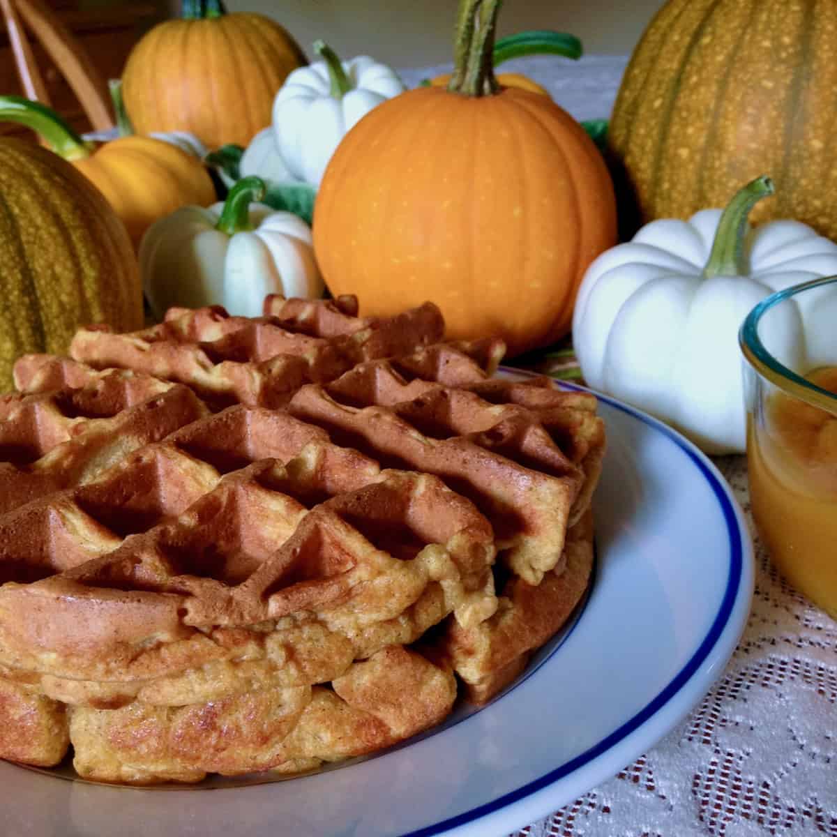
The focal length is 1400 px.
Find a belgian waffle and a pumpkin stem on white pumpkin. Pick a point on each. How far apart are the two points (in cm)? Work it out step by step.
Belgian waffle: at (258, 347), depth ≈ 46.7 cm
Pumpkin stem on white pumpkin: at (735, 230), depth ≈ 49.3 cm
Difference in the image plane ≈ 17.0 cm
Depth difference = 49.3 − 46.7 = 2.6 cm
Distance = √(difference in the image plane² + depth difference²) = √(17.0² + 2.6²) = 17.2 cm
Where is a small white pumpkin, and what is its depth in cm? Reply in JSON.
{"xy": [227, 255], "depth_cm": 57.3}
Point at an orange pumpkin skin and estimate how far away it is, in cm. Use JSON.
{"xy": [467, 213], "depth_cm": 52.8}
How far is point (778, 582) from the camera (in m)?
0.430
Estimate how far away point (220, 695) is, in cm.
34.8
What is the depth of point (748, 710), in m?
0.388
